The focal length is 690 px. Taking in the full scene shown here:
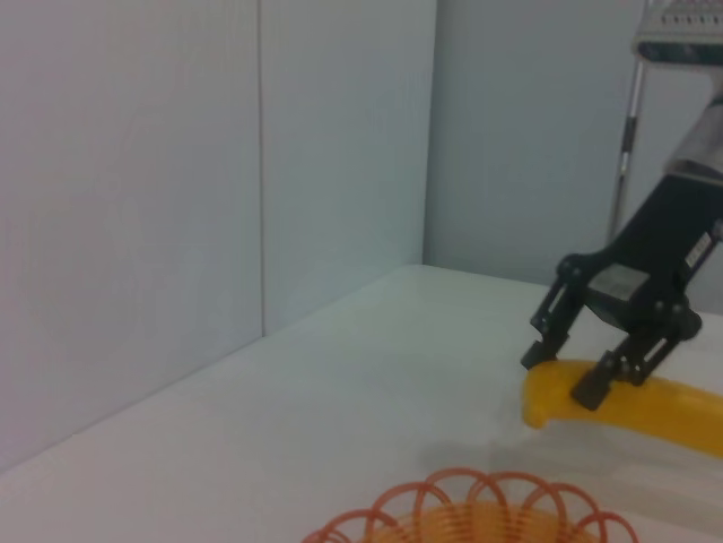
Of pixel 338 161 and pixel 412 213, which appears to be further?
pixel 412 213

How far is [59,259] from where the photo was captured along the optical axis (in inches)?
17.33

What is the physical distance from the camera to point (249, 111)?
58.1 cm

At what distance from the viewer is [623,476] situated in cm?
46.2

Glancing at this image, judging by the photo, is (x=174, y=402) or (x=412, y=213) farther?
(x=412, y=213)

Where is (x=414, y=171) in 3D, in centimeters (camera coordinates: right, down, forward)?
(7.9, -13.6, 90.3)

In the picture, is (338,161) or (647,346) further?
(338,161)

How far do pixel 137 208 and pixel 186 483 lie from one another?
0.632 feet

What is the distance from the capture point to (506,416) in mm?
530

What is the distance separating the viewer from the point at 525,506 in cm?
35.0

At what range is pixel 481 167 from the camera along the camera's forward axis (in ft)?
3.06

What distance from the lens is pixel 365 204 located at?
79.3cm

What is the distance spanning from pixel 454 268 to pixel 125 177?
0.59m

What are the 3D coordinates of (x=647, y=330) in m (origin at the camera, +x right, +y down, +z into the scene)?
(0.169, 0.032, 0.398)

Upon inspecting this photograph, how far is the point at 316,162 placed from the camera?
0.69 metres

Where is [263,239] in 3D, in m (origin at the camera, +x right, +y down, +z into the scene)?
(-0.082, -0.033, 0.627)

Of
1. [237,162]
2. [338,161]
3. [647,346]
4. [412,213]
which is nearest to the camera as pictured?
[647,346]

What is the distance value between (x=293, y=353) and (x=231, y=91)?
0.24 meters

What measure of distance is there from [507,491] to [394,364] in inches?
7.98

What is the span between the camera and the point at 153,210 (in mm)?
503

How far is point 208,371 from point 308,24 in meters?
0.33

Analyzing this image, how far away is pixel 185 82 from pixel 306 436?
27.3cm

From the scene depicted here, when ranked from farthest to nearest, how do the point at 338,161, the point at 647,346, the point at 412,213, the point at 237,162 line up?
1. the point at 412,213
2. the point at 338,161
3. the point at 237,162
4. the point at 647,346
